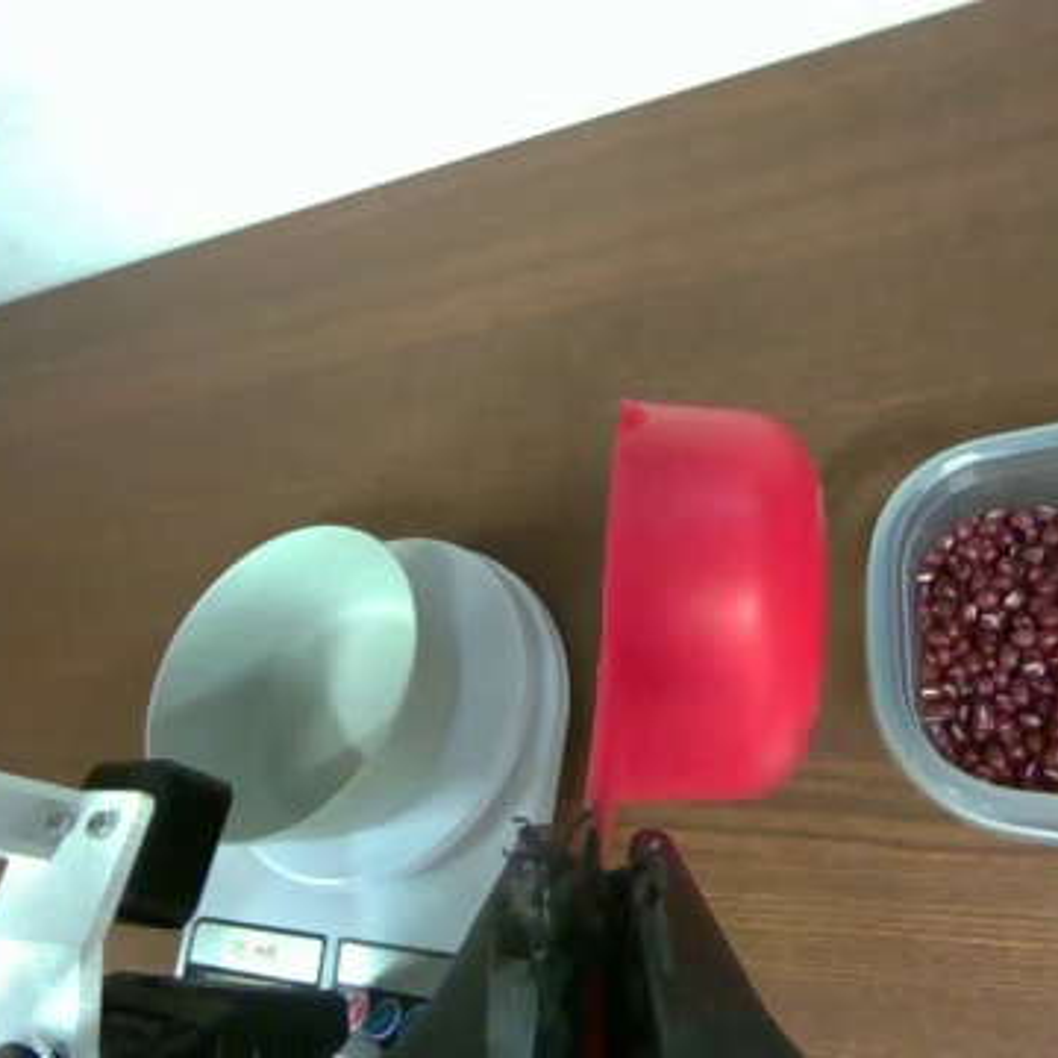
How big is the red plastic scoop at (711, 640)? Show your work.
Physical span: about 4.3 cm
Edges: (700, 799), (729, 409)
Apparent span = sqrt((729 - 700)^2 + (799 - 409)^2) = 391 px
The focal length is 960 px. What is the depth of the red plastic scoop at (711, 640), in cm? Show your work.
Distance from the camera = focal length * physical span / apparent span = 960 * 4.3 / 391 = 10.6 cm
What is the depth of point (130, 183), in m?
0.651
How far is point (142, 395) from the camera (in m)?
0.624
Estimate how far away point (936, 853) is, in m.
0.306
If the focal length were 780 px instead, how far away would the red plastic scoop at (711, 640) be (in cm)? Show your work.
Distance from the camera = focal length * physical span / apparent span = 780 * 4.3 / 391 = 8.6 cm
